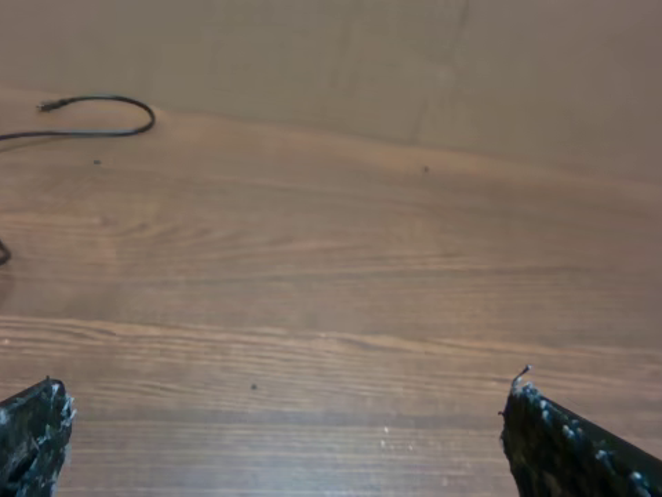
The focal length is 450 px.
What's farther from the viewpoint: the point at (516, 116) or the point at (21, 73)? The point at (516, 116)
Please give distance of the point at (21, 73) from the point at (516, 116). Report lengths in millimetres. No need to be exact. 699 millimetres
If I'm looking through this camera, how far away is the point at (611, 232)? Report lengths in millimetres. No need to be exact. 635 millimetres
